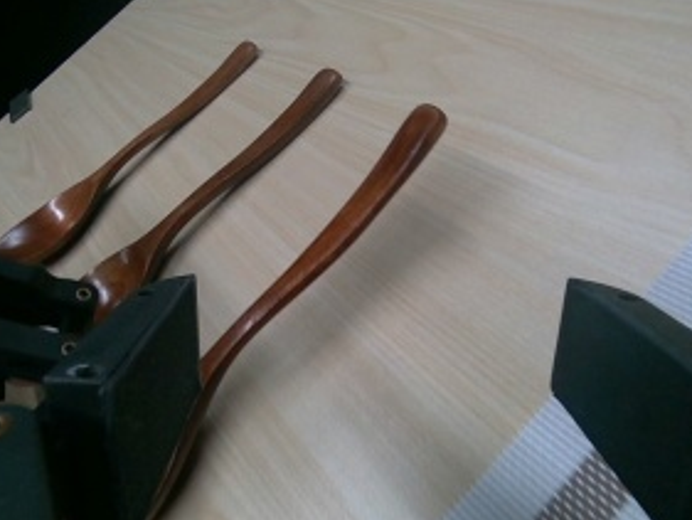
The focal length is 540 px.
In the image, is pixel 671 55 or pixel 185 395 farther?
pixel 671 55

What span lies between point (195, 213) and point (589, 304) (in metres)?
0.178

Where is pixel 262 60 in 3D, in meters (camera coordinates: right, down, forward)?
(-0.047, -0.112, 0.299)

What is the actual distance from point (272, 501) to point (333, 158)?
13.3cm

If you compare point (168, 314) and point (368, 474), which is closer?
point (168, 314)

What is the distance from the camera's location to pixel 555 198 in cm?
16.5

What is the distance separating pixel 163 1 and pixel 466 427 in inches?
16.99

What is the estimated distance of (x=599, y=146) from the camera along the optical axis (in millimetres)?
169

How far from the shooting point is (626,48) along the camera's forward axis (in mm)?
187

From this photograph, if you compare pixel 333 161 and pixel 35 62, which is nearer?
pixel 333 161

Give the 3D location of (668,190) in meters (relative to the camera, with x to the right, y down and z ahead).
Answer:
(0.088, -0.019, 0.150)

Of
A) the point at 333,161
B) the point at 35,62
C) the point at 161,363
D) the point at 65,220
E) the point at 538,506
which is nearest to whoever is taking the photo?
the point at 161,363

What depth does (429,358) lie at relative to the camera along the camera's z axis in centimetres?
15.2

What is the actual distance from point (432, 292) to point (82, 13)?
733 mm

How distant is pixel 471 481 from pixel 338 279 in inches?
3.10

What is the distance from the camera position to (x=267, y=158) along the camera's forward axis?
0.781ft

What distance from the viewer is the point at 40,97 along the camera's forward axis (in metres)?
0.437

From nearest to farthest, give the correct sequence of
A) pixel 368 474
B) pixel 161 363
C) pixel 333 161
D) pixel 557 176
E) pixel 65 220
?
pixel 161 363, pixel 368 474, pixel 557 176, pixel 333 161, pixel 65 220

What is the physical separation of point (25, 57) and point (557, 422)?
0.818m

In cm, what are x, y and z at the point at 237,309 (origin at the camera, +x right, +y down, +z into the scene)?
(-4.0, 1.8, 19.6)

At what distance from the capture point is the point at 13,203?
339 mm

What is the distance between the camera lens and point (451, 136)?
0.199 m

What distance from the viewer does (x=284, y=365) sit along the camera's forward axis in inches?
6.79
